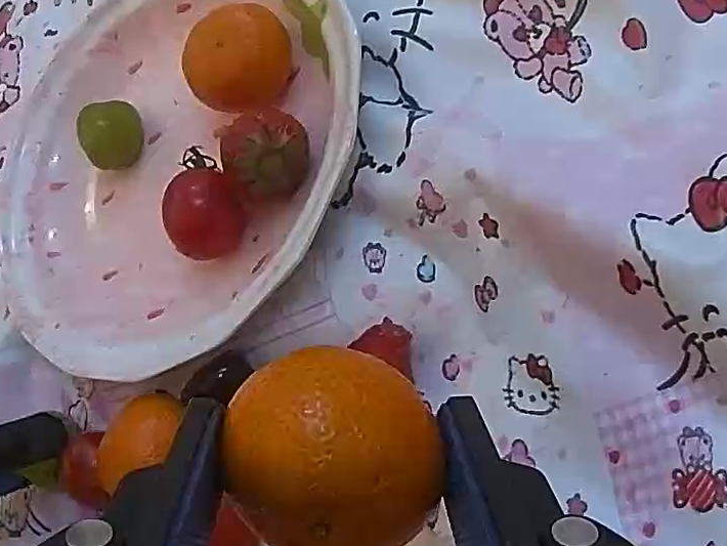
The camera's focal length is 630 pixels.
What is the distance between the strawberry near (x=263, y=144) and the cherry tomato near (x=206, y=218), measured point to point? (in cm) Number only. -> 3.5
I'm about to grab the cherry tomato near (x=206, y=218). How wide is it? (in cm) Number only. -> 3.0
Tell which is farther away: the cherry tomato near (x=206, y=218) or the plate near (x=103, y=297). -> plate
Before I do anything, I need to know how wide the strawberry near (x=263, y=144) is. (in cm) Number only. -> 3.1
